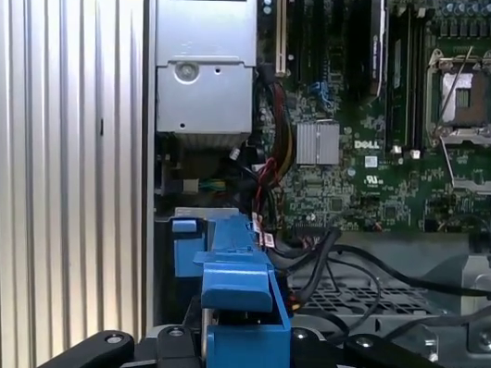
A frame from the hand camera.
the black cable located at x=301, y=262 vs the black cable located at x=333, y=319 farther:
black cable located at x=301, y=262
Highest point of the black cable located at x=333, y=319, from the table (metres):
0.098
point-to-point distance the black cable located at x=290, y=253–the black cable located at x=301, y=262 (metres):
0.016
